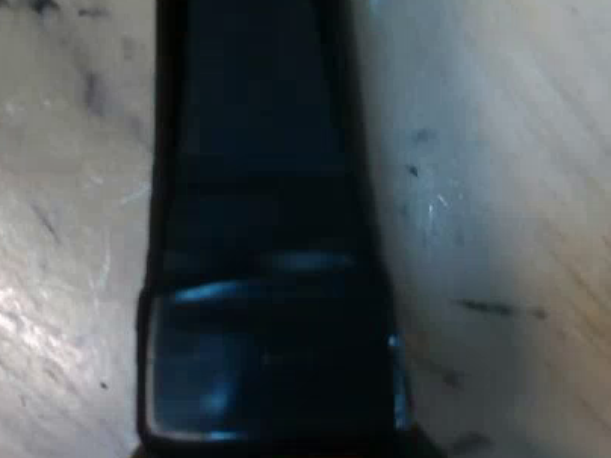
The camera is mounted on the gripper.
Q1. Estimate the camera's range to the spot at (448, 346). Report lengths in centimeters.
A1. Roughly 13.1 cm

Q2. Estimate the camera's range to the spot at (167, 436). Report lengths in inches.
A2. Roughly 3.4 in

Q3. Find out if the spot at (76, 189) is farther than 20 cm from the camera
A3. No

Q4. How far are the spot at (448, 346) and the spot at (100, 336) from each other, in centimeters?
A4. Roughly 5.1 cm

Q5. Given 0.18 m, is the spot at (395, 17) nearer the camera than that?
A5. Yes

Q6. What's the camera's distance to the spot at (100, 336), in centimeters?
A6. Roughly 13.5 cm

